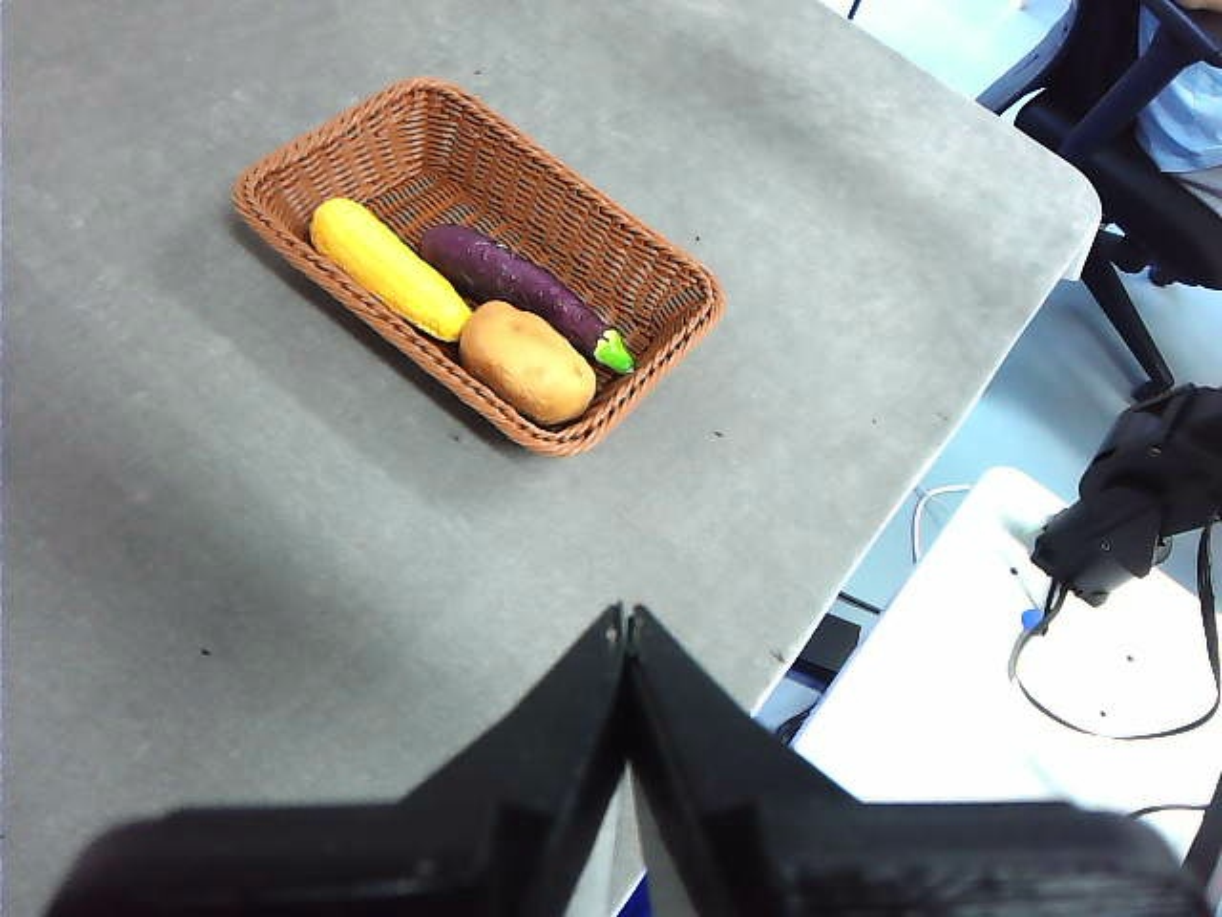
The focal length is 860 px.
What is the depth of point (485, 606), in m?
0.517
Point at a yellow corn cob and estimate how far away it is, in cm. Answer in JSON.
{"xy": [386, 264], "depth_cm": 56.2}
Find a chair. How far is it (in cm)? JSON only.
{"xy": [1127, 134], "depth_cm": 140.5}
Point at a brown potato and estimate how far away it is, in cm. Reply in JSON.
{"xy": [529, 362], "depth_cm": 54.5}
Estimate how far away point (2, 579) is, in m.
0.471
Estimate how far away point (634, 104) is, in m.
0.771
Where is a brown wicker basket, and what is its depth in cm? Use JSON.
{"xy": [659, 268], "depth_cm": 60.8}
